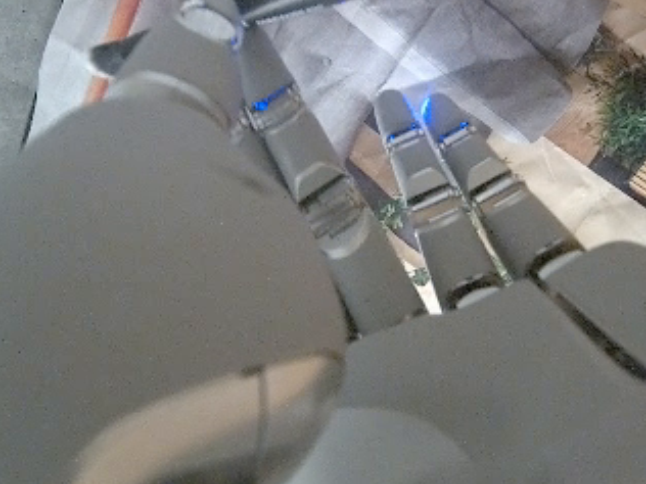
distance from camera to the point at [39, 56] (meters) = 0.856
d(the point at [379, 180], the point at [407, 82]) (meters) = 0.122
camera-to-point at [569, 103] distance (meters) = 0.449
